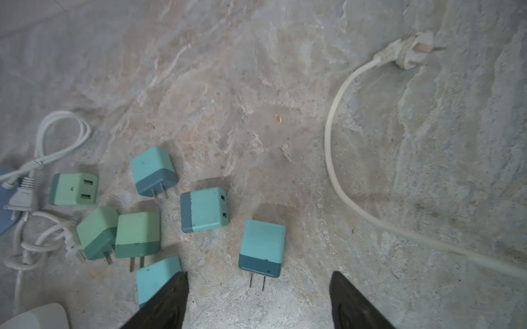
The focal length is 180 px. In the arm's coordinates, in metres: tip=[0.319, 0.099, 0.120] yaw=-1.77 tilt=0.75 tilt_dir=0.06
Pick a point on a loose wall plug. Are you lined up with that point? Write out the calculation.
Loose wall plug: at (410, 49)
Going straight down, the gripper lands at: (272, 257)
Error right in the image ~ 0.145 m
Error up in the image ~ 0.185 m
Image right, in the arm's axes = (cos(yaw), sin(yaw)) = (cos(-1.77), sin(-1.77)) = (-0.198, -0.980)
Image up, in the arm's axes = (-sin(yaw), cos(yaw)) = (0.980, -0.198)
Move = error right * image right + error up * image up = 0.145 * (-0.198, -0.980) + 0.185 * (0.980, -0.198) = (0.153, -0.179) m
New position = tip + move = (0.319, 0.099) + (0.153, -0.179) = (0.472, -0.080) m
Length of the move = sqrt(0.153**2 + (-0.179)**2) = 0.235 m
Lined up (within 0.02 m)? 0.235 >= 0.02, so no
